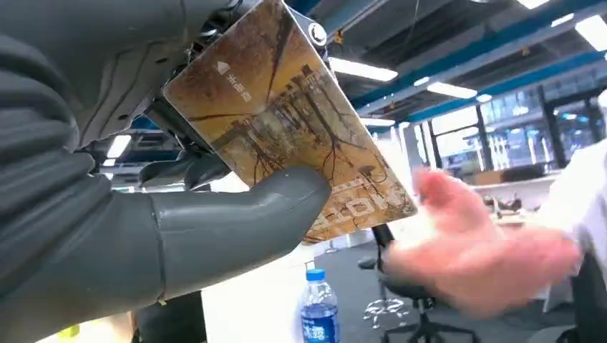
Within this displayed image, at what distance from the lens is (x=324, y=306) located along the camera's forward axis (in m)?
0.538

